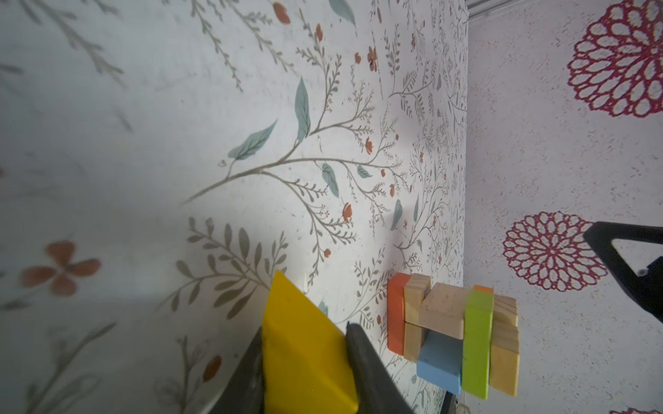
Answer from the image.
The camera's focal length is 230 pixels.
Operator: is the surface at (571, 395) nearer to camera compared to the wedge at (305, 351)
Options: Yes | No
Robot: No
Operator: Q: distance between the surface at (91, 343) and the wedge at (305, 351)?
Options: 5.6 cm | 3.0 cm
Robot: 5.6 cm
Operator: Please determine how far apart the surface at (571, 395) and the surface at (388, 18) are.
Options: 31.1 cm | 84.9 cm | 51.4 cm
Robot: 84.9 cm
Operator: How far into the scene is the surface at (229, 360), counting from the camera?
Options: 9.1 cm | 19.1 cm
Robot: 9.1 cm
